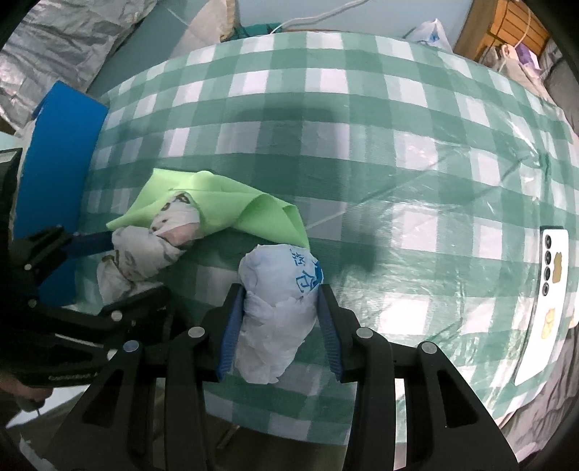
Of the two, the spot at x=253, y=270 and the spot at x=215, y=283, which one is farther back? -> the spot at x=215, y=283
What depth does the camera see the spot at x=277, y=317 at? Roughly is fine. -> 0.10 m
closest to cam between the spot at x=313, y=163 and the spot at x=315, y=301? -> the spot at x=315, y=301
